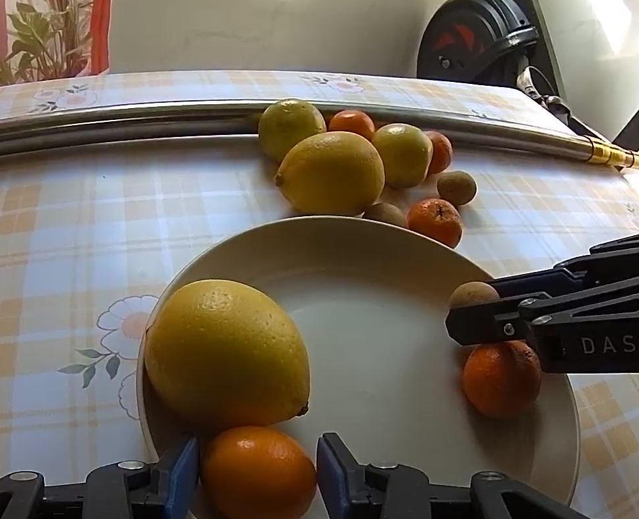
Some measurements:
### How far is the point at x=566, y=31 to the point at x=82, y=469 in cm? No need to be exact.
Best guess: 155 centimeters.

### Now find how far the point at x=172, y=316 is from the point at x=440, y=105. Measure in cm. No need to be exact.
Approximately 45 centimeters.

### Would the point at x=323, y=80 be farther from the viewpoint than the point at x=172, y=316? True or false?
True

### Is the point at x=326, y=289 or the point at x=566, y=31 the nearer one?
That would be the point at x=326, y=289.

